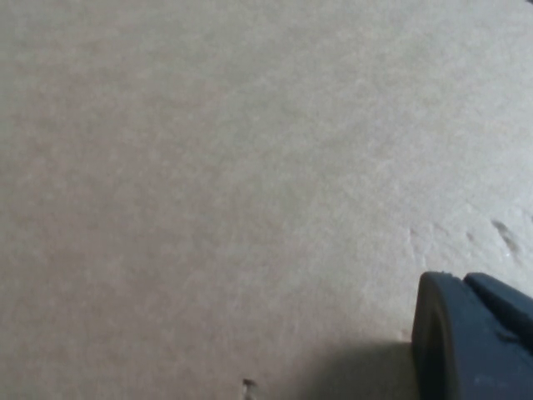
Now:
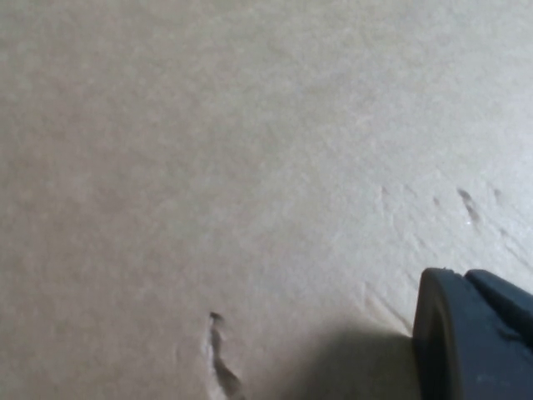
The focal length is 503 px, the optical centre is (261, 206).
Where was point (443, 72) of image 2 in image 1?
[462, 105]
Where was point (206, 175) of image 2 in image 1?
[231, 242]
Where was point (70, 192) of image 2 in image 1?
[105, 275]
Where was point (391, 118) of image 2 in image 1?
[413, 160]
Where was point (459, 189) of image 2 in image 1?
[493, 221]
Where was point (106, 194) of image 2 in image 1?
[138, 273]
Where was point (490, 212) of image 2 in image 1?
[530, 240]
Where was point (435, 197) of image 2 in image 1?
[468, 233]
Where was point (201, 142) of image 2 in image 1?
[224, 211]
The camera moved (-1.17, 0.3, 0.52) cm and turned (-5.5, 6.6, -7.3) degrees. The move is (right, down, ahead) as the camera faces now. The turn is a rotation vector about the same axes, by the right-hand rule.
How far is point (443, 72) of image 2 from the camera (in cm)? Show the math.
Match in image 1: (462, 105)
Lens distortion: small
Without the rotation = (462, 105) rotated by (5.5, -6.6, 7.3) degrees = (415, 81)
Disparity in x = 415 - 443 = -28 px
Pixels from centre = 415 - 261 = 154 px
Depth = (focal length · move right - pixels from centre · move ahead) / disparity = (503 · (-1.17) - 154 · 0.52) / (-28) = (-588.51 - 80.08) / (-28) = -668.59 / (-28) = 23.9 cm
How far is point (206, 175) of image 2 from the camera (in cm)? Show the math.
Match in image 1: (231, 242)
Lens distortion: small
Without the rotation = (231, 242) rotated by (5.5, -6.6, 7.3) degrees = (171, 186)
Disparity in x = 171 - 206 = -35 px
Pixels from centre = 171 - 261 = -90 px
Depth = (focal length · move right - pixels from centre · move ahead) / disparity = (503 · (-1.17) - (-90) · 0.52) / (-35) = (-588.51 - (-46.8)) / (-35) = -541.71 / (-35) = 15.5 cm
